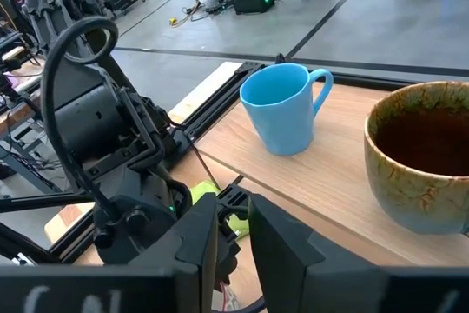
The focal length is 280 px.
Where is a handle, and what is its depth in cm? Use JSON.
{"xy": [320, 72], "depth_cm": 35.0}
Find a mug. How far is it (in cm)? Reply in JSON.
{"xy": [281, 107], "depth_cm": 32.6}
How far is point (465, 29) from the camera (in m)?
2.014
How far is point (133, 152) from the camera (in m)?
0.230
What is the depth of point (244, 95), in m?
0.368
